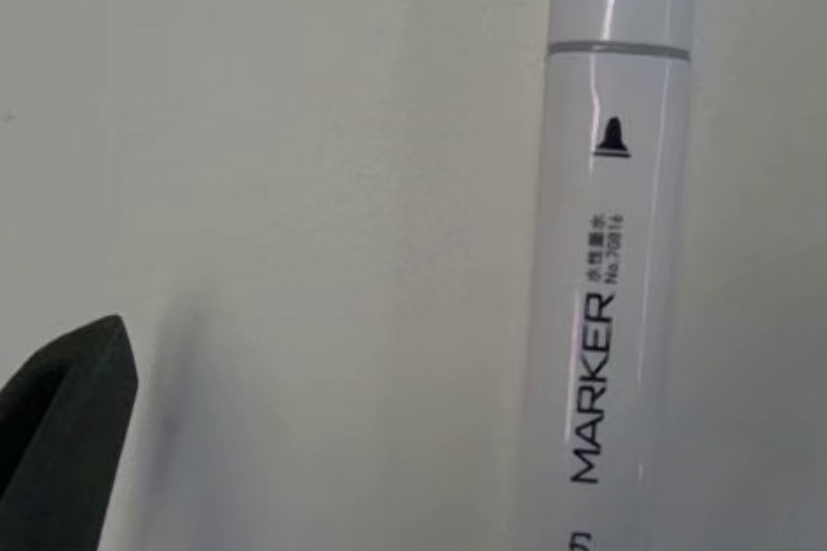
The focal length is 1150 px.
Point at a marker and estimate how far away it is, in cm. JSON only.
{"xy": [613, 119], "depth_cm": 12.3}
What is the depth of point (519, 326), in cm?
14.1
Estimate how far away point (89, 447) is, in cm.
10.8
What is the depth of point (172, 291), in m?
0.144
